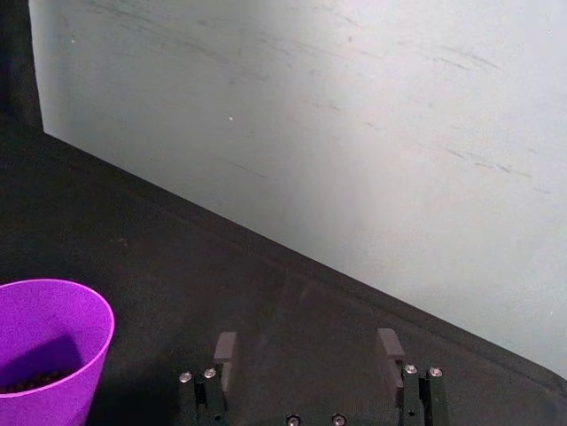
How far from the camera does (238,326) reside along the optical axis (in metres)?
0.299

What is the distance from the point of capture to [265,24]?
62.3 cm

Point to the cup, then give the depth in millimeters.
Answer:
(54, 351), 189 millimeters

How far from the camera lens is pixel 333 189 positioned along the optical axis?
2.265ft

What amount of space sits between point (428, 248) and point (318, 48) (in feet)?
1.393

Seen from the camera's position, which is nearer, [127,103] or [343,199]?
[343,199]

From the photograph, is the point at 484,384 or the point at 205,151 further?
the point at 205,151

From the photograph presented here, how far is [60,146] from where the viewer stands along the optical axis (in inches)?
18.48

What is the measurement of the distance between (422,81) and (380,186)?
195mm

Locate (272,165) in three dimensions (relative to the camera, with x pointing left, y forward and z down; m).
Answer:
(0.021, 0.713, -0.098)

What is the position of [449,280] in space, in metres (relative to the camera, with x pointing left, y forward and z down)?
(-0.328, 0.683, 0.131)

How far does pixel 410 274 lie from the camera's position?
27.74 inches

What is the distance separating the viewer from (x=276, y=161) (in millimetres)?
707

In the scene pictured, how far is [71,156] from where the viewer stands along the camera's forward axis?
1.493 feet

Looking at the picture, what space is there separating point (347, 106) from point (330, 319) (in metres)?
0.420

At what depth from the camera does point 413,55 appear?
1.861 feet

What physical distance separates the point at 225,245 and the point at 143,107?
1.700ft

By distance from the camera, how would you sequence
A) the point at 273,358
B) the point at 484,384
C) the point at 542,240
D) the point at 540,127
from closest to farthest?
1. the point at 273,358
2. the point at 484,384
3. the point at 540,127
4. the point at 542,240
